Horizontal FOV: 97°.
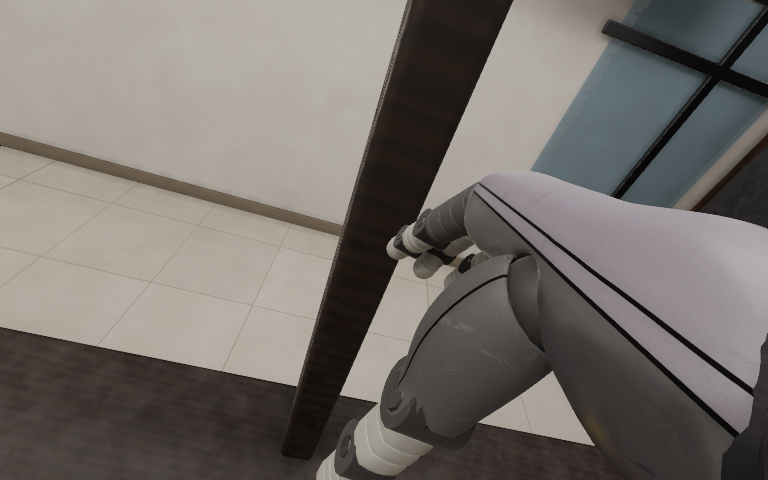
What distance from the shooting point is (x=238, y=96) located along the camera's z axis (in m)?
1.908

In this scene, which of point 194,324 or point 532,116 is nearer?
point 194,324

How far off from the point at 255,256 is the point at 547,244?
84.22 inches

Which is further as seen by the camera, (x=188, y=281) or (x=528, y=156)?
(x=528, y=156)

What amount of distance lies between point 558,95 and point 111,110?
8.285ft

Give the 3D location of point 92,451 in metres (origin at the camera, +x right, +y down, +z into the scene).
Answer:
(-0.468, 0.340, 0.549)

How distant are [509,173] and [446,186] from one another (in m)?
2.129

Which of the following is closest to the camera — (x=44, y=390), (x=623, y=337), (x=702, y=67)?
(x=623, y=337)

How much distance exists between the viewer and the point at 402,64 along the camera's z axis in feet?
0.748

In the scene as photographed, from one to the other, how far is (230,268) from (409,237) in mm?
1962

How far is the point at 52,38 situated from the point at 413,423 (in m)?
2.650

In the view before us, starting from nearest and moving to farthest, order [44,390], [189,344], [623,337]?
[623,337] < [44,390] < [189,344]

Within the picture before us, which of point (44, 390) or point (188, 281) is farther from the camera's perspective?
point (188, 281)

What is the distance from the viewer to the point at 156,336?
150.7 centimetres

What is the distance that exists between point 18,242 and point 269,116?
136.4cm

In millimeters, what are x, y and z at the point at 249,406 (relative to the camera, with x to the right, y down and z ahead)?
(-264, 326, 669)

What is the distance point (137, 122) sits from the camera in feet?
6.632

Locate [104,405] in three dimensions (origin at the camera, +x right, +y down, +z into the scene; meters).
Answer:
(-0.491, 0.291, 0.600)

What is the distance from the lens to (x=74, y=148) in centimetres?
213.8

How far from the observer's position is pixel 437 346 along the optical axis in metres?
0.081

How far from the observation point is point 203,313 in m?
1.660

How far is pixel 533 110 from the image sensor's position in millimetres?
1885

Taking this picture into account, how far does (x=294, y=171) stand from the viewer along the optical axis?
2168 millimetres
